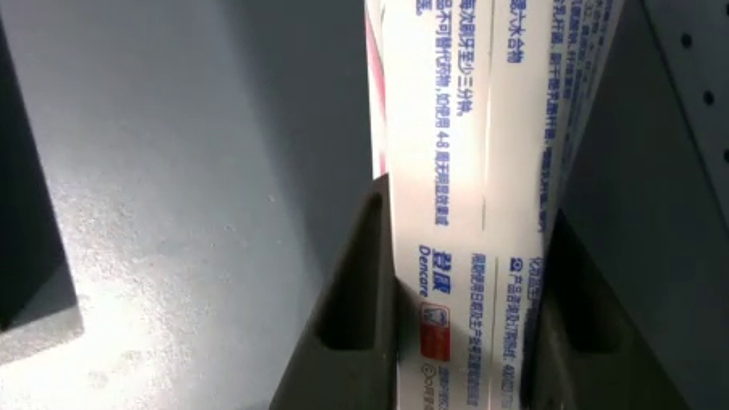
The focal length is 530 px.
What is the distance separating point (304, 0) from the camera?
0.192 m

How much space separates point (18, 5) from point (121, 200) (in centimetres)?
7.2

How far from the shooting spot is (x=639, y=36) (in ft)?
0.657

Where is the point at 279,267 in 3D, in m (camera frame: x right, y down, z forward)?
(-0.028, 0.021, 0.181)

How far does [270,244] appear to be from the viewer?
0.181 m

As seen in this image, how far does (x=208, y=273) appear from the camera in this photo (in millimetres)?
178

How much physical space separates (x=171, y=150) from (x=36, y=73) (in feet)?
0.160

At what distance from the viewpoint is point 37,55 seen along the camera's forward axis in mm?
180

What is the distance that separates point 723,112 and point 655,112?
0.024 metres

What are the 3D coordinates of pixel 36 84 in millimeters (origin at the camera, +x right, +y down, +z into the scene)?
(-105, -39, 179)

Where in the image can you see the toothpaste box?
(484, 163)

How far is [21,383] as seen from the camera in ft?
0.552

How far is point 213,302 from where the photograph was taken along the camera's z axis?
0.582 ft

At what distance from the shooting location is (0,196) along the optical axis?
0.173 m

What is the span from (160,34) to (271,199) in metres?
0.068
